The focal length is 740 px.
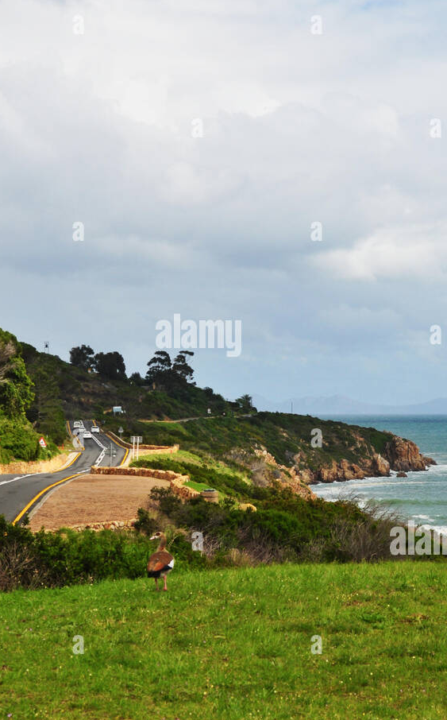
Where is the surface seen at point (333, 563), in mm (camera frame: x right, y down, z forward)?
(3083, 5703, 20781)

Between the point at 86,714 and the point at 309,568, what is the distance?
9.42 m

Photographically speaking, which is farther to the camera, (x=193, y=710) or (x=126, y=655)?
(x=126, y=655)

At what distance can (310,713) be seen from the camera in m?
9.37

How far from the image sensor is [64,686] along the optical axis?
10.2 meters

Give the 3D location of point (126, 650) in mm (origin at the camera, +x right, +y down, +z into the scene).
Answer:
(-1537, 4609, 11623)

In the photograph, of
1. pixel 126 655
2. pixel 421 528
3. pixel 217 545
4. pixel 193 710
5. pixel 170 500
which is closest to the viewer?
pixel 193 710

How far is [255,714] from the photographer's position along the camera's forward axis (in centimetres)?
924

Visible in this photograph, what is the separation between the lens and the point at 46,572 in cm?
1777

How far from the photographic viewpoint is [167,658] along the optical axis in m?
11.2

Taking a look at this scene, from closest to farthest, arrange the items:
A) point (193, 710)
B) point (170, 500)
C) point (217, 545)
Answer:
1. point (193, 710)
2. point (217, 545)
3. point (170, 500)

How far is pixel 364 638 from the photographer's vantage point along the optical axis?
12386 mm

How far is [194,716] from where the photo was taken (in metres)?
9.25

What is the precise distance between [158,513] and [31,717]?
16063mm

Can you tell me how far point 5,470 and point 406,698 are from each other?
4697 cm

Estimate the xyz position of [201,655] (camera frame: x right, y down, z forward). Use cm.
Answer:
(-35, 463, 1152)

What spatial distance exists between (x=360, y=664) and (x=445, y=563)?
9.60 m

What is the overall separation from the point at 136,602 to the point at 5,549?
16.4ft

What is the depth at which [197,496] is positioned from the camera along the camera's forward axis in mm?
29309

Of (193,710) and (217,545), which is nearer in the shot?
(193,710)

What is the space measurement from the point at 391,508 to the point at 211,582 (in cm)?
5325

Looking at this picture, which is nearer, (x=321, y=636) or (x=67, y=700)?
(x=67, y=700)

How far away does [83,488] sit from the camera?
34848 mm
